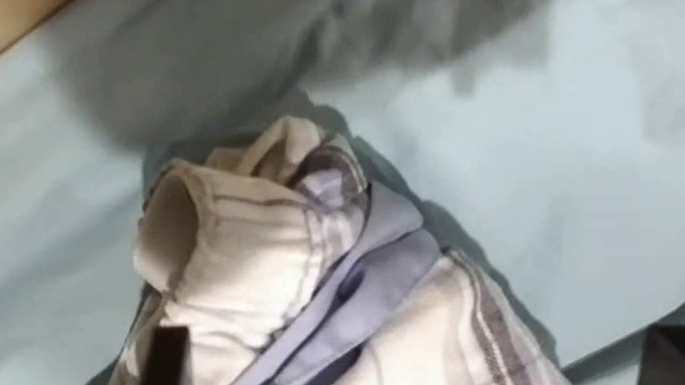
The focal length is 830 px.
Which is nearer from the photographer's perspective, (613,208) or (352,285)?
(352,285)

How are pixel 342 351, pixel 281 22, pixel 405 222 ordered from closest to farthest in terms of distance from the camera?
1. pixel 342 351
2. pixel 405 222
3. pixel 281 22

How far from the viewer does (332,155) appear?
27.4 centimetres

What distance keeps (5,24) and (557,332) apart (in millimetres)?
236

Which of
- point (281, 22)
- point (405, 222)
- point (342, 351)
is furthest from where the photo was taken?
point (281, 22)

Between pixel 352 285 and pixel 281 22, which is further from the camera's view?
pixel 281 22

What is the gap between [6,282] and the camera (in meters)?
0.32

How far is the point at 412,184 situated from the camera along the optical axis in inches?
12.60

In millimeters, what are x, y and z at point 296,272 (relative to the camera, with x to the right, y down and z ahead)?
(-14, 24, 245)

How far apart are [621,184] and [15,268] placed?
0.24 meters

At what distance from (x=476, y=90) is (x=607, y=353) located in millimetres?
121

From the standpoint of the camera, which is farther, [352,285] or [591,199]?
[591,199]

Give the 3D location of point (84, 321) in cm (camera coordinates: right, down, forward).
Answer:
(-10.2, 5.1, 31.9)

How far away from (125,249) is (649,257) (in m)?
0.21

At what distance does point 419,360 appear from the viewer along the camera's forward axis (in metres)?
0.26

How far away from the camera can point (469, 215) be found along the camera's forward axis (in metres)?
0.33

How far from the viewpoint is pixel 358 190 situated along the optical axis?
0.891ft

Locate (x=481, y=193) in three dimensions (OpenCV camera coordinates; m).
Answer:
(0.052, 0.001, 0.324)

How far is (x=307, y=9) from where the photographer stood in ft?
1.02

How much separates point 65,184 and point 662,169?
230mm

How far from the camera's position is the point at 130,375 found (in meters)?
0.31

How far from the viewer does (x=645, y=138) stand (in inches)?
13.13

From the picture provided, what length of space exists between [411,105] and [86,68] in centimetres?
12.1
